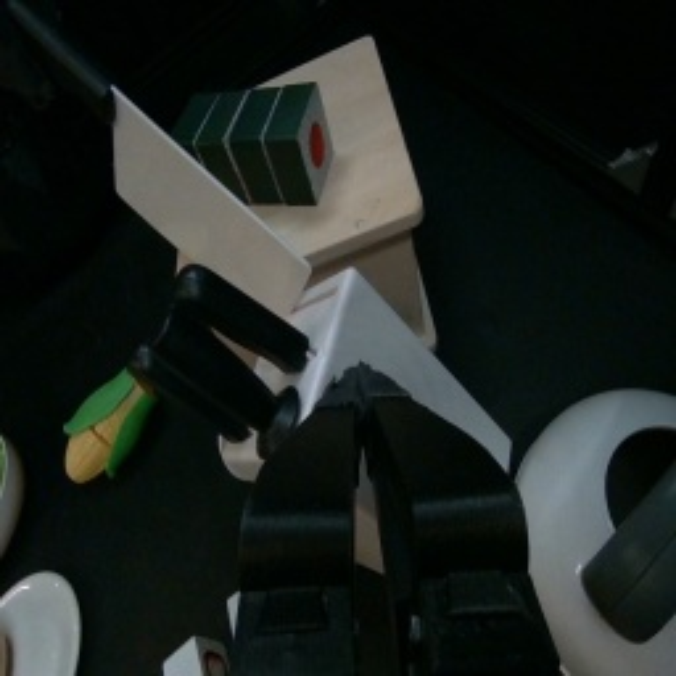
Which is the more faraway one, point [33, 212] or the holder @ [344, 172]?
point [33, 212]
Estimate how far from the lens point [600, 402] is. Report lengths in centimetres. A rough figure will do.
around 21 centimetres
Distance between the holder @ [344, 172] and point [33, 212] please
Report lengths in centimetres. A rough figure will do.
around 41 centimetres
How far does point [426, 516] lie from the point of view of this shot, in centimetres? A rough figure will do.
around 7 centimetres
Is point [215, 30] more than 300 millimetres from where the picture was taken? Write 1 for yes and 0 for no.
1
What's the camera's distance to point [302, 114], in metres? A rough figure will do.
around 0.23 metres
